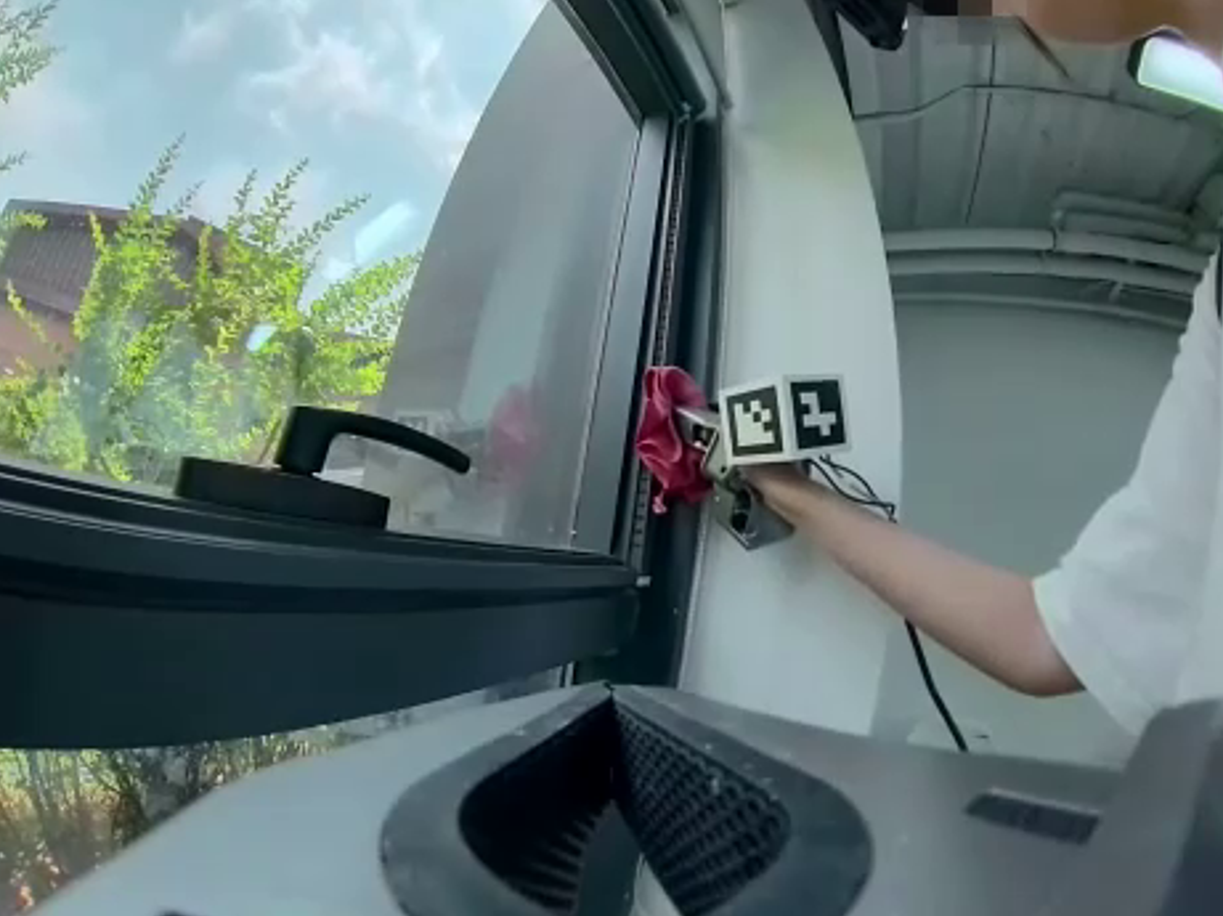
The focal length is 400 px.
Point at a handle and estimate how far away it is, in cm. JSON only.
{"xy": [311, 426], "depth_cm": 18.7}
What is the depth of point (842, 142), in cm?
44.4
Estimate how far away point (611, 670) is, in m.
0.468
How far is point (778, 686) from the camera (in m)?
0.393
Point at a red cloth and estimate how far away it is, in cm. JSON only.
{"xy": [659, 450], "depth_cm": 42.6}
